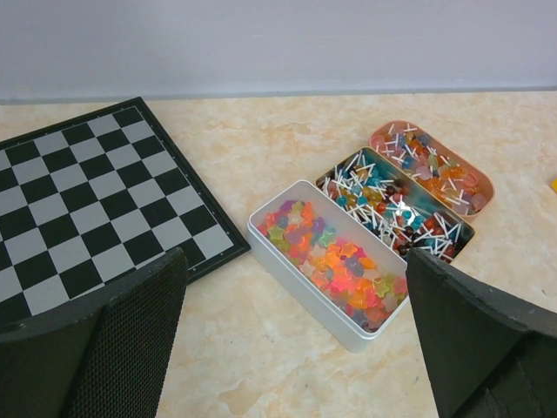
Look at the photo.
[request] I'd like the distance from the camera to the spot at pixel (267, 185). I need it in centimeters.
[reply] 53.7 centimeters
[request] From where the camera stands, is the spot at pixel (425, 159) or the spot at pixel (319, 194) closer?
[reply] the spot at pixel (319, 194)
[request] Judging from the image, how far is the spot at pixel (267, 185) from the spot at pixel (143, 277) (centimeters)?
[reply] 43.1 centimeters
